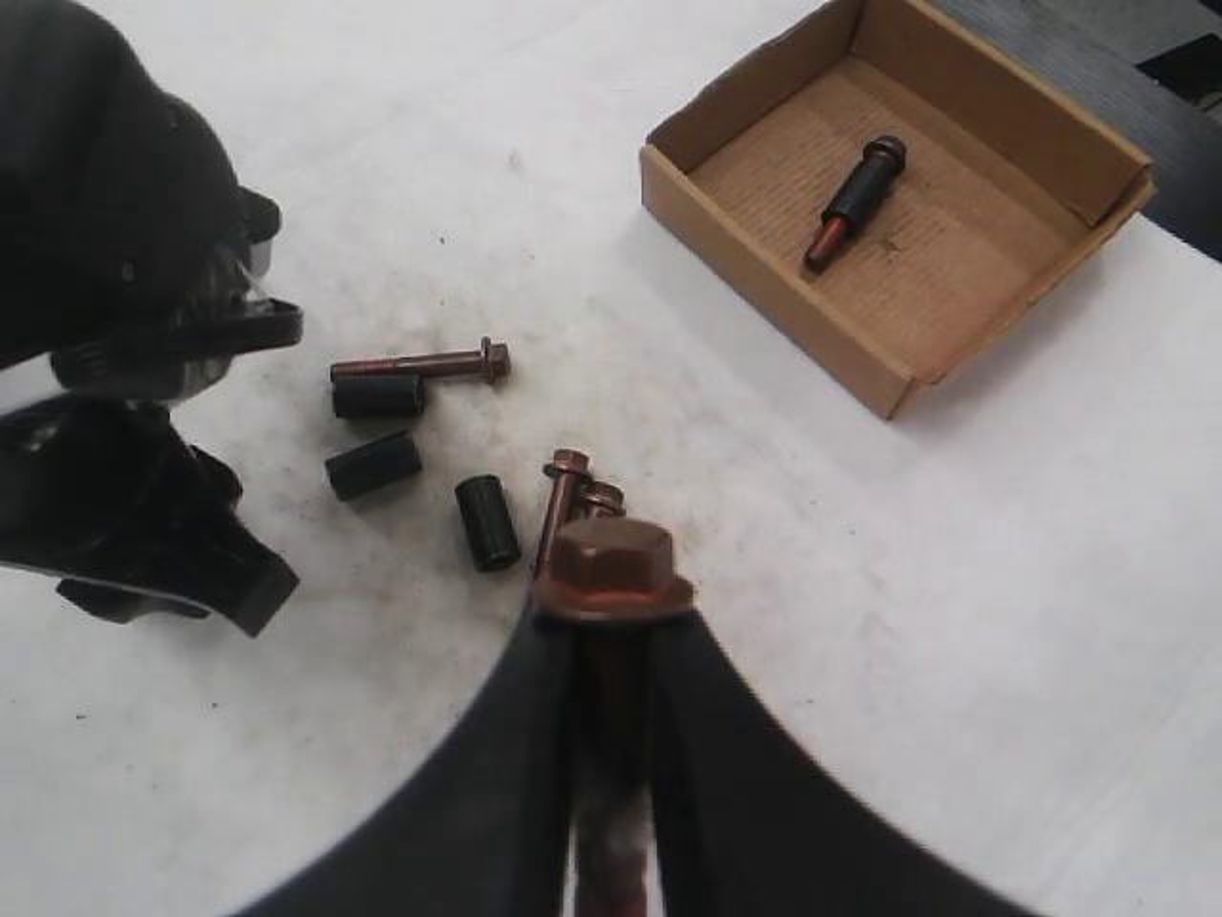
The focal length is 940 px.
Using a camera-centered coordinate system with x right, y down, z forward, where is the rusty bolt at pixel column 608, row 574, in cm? (-0.1, 1.9, 11.0)
